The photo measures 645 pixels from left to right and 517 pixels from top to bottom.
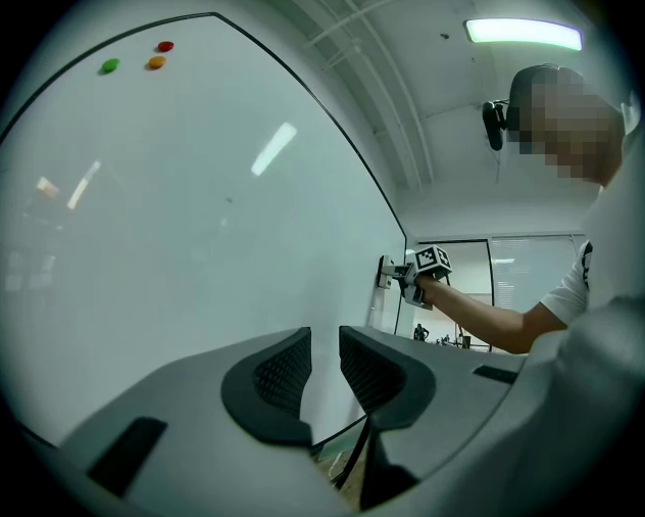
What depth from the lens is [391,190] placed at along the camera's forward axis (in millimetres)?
2084

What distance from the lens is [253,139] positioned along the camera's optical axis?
201mm

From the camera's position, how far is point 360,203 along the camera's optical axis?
43.8cm

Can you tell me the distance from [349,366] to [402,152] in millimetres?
2415

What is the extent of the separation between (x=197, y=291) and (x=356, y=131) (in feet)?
6.044

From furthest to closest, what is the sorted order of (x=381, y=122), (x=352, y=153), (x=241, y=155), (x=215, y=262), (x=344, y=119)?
(x=381, y=122)
(x=344, y=119)
(x=352, y=153)
(x=241, y=155)
(x=215, y=262)

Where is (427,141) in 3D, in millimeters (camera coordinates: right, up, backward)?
(1439, 1597, -1550)

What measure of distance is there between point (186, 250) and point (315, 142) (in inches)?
13.39

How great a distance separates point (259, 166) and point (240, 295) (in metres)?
0.198

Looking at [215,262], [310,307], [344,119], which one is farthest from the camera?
[344,119]

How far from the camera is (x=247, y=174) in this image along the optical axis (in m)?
0.198

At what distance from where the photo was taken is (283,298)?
0.774 feet

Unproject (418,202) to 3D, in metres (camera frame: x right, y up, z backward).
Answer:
(1.507, 0.863, -2.093)

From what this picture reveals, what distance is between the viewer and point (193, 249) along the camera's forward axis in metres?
0.149

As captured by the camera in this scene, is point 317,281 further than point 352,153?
No

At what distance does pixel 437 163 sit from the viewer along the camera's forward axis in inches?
69.85

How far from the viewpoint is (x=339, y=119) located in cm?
105.1

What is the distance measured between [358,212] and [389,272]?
209 mm

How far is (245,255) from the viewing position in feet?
0.645

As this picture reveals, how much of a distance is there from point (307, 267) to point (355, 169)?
35.6 centimetres

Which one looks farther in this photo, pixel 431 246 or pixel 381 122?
pixel 381 122

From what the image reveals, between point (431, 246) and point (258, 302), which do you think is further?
point (431, 246)

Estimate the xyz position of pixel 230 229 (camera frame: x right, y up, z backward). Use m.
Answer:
(-0.121, 0.038, -0.182)
